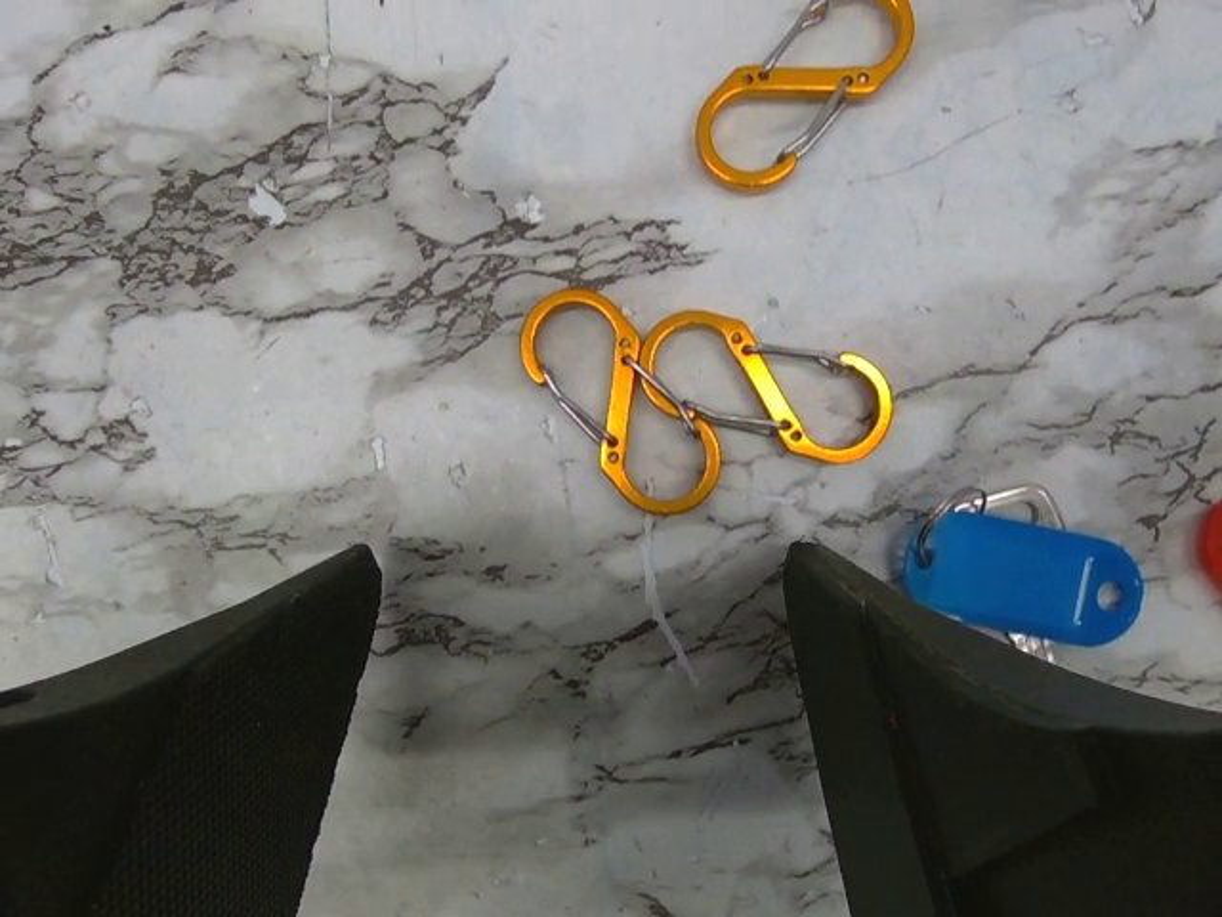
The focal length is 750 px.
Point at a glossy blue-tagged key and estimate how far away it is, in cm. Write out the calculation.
Pixel: (995, 572)
Edges: (905, 554), (1141, 601)
Size in pixels = sqrt((1141 - 905)^2 + (601 - 554)^2) = 241 px
Physical size: about 4.9 cm
Depth = focal length * physical size / size in pixels = 750 * 4.9 / 241 = 15.2 cm
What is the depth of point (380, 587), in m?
0.149
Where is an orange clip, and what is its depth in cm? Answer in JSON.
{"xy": [833, 86], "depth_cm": 14.7}
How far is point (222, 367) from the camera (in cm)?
15.7
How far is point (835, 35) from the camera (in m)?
0.152
